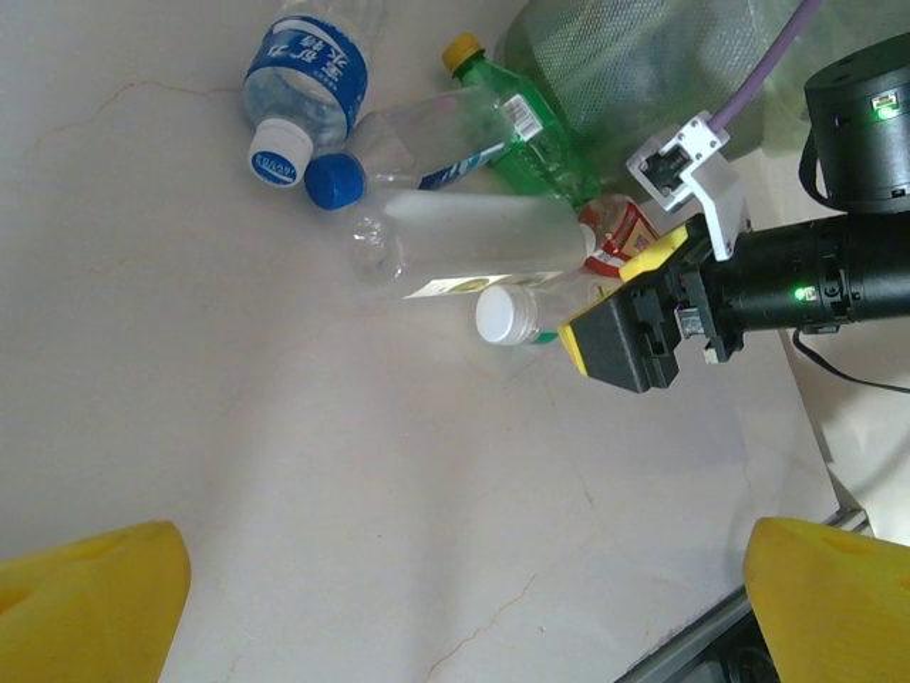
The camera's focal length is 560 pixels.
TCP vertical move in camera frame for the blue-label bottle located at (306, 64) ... up
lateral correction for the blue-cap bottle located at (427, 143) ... left
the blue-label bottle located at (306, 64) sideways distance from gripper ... 8 cm left
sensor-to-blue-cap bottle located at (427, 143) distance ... 35 cm
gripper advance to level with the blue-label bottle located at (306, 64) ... 26 cm
